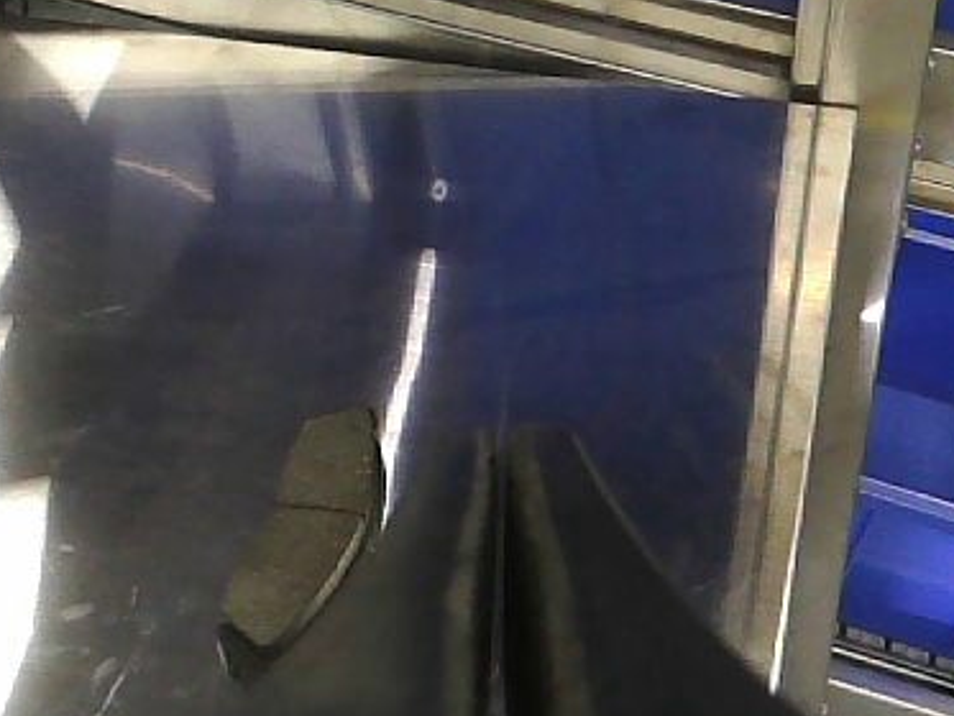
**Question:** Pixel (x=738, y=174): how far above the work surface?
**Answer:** 0.000 m

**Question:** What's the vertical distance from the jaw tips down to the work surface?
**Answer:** 0.235 m

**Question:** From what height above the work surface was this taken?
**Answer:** 0.328 m

